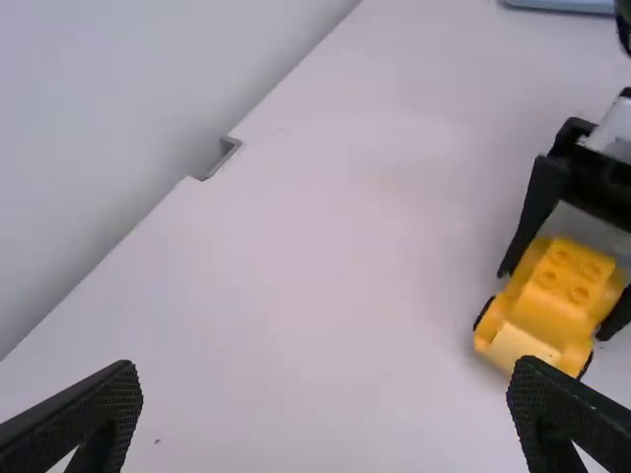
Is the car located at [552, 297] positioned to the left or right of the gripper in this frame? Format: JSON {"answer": "right"}
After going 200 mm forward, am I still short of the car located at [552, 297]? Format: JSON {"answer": false}
